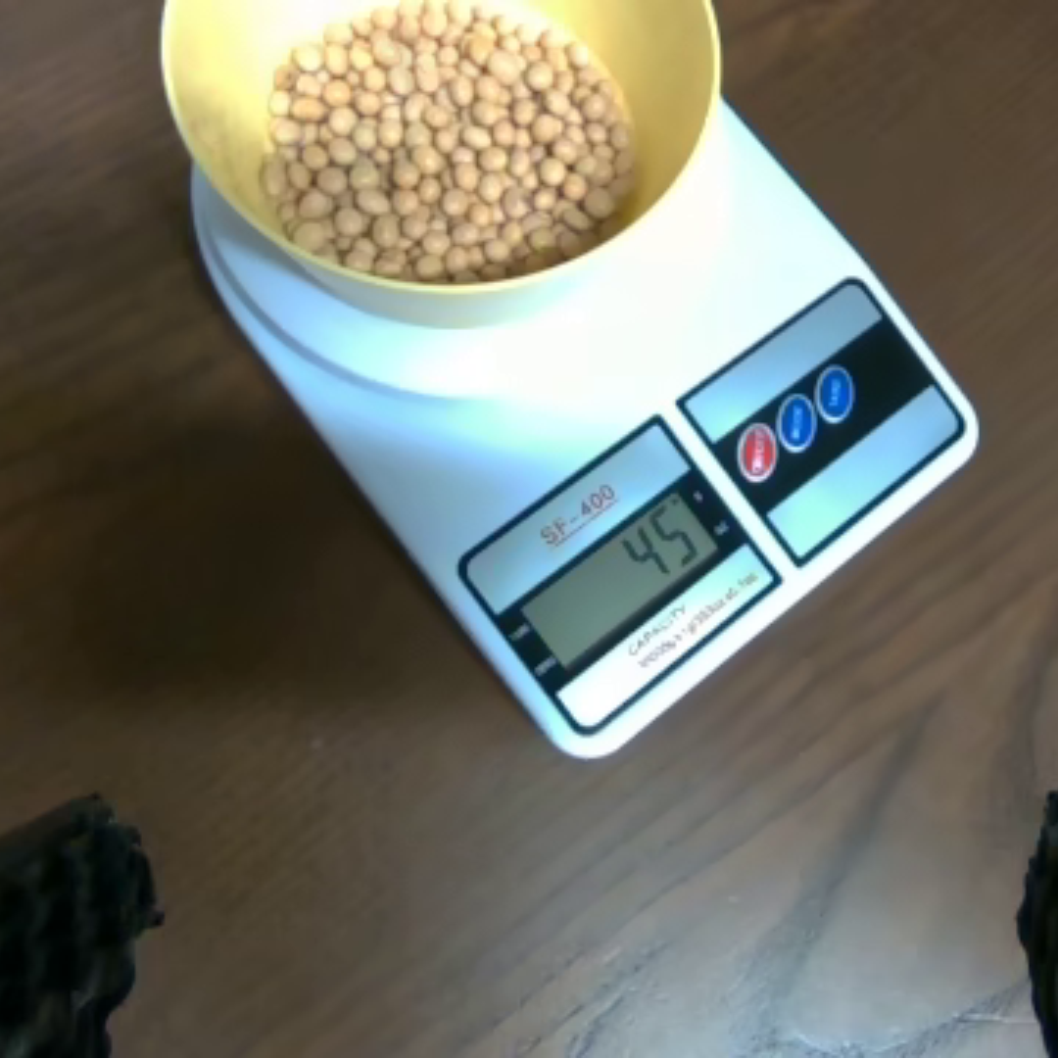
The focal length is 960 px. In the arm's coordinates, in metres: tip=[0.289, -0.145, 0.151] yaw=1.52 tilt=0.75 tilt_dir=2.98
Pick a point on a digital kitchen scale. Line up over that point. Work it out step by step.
Digital kitchen scale: at (383, 374)
Spot straight below the gripper: (530, 833)
Offset right in the picture ≈ -0.040 m
Offset up in the picture ≈ 0.107 m
Picture right, in the arm's axes = (cos(yaw), sin(yaw)) = (cos(1.52), sin(1.52)) = (0.051, 0.999)
Picture up, in the arm's axes = (-sin(yaw), cos(yaw)) = (-0.999, 0.051)
Move = offset right * picture right + offset up * picture up = -0.040 * (0.051, 0.999) + 0.107 * (-0.999, 0.051) = (-0.109, -0.035) m
New position = tip + move = (0.289, -0.145) + (-0.109, -0.035) = (0.180, -0.180) m
Distance to move = sqrt((-0.109)^2 + (-0.035)^2) = 0.114 m
Lined up before moving (within 0.02 m)? 0.114 >= 0.02, so no
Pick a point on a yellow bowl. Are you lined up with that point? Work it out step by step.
Yellow bowl: at (213, 133)
Spot straight below the gripper: (530, 833)
Offset right in the picture ≈ -0.074 m
Offset up in the picture ≈ 0.142 m
Picture right, in the arm's axes = (cos(yaw), sin(yaw)) = (cos(1.52), sin(1.52)) = (0.051, 0.999)
Picture up, in the arm's axes = (-sin(yaw), cos(yaw)) = (-0.999, 0.051)
Move = offset right * picture right + offset up * picture up = -0.074 * (0.051, 0.999) + 0.142 * (-0.999, 0.051) = (-0.146, -0.067) m
New position = tip + move = (0.289, -0.145) + (-0.146, -0.067) = (0.143, -0.212) m
Distance to move = sqrt((-0.146)^2 + (-0.067)^2) = 0.161 m
Lined up (within 0.02 m)? 0.161 >= 0.02, so no
